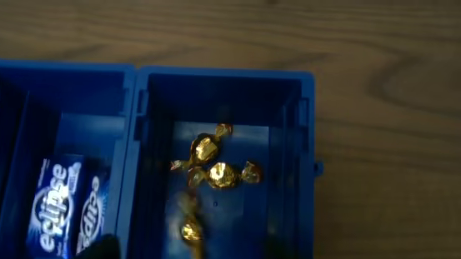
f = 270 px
To be in line with the gold candies at (215, 168), the fingertips should slide 1.4 centimeters to the right.
I need to move sideways to line up with the blue packets at (67, 209), and the move is 9.6 centimeters to the left.
